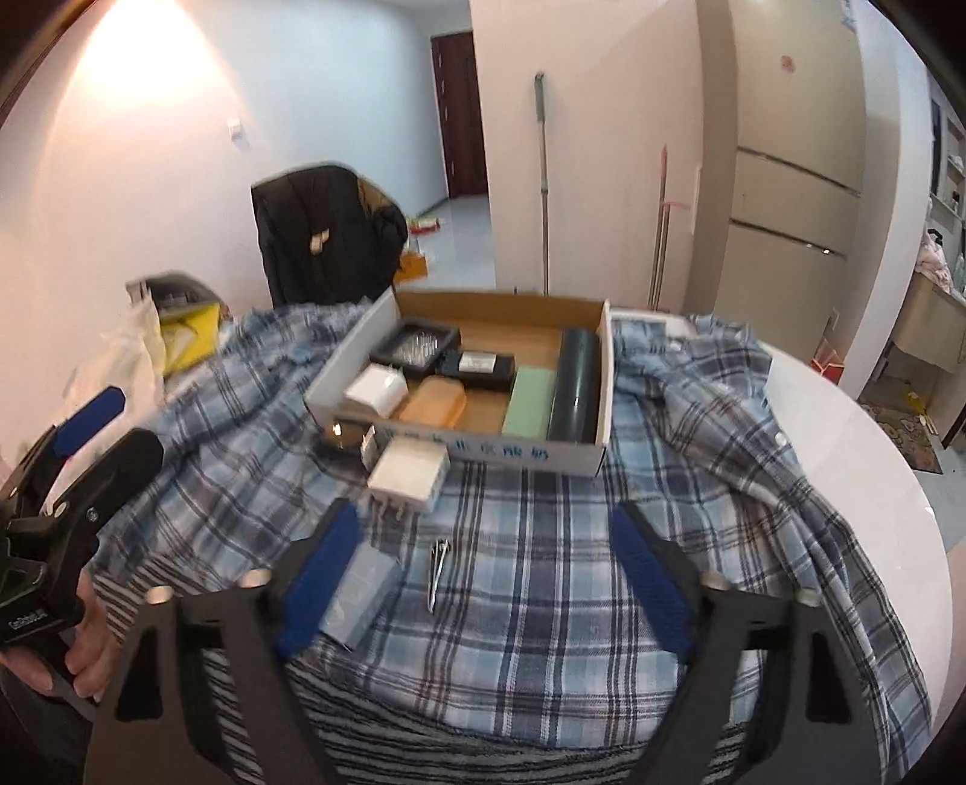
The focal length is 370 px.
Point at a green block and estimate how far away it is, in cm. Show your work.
Position in the image: (531, 401)
Edge pixels: (510, 399), (551, 406)
Apparent size = sqrt((551 - 510)**2 + (406 - 399)**2) = 42 px
True size ~ 3.4 cm
Depth = focal length * true size / apparent size = 370 * 3.4 / 42 = 30.0 cm
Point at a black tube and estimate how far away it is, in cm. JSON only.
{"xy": [578, 369], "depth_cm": 30.8}
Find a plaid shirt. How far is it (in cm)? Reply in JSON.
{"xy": [538, 647], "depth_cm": 17.3}
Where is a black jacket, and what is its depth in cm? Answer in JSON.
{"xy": [333, 238], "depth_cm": 127.5}
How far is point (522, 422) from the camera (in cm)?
28.9
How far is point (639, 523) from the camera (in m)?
0.089
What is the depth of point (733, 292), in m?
1.021
